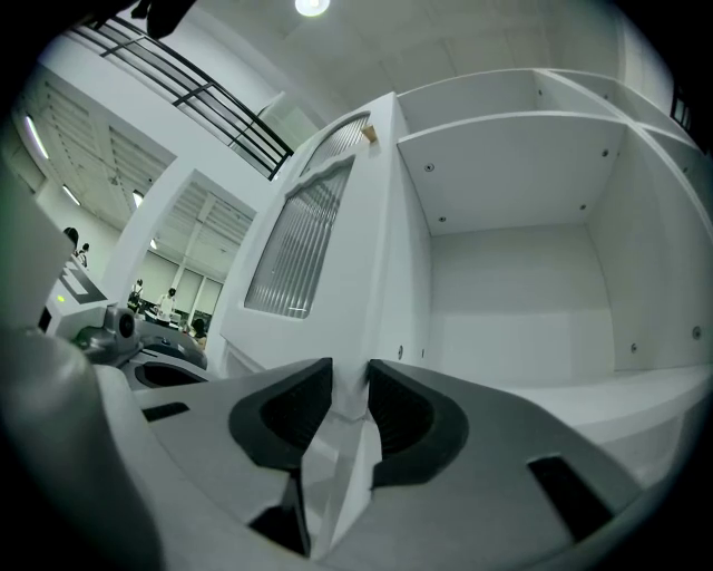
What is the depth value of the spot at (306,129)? ~288.1 centimetres.
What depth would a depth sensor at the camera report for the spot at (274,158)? ~199.2 centimetres.
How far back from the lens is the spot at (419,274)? ~24.0 centimetres.
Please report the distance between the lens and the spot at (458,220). ~32.0 centimetres.
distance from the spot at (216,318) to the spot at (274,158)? ~223.1 centimetres.
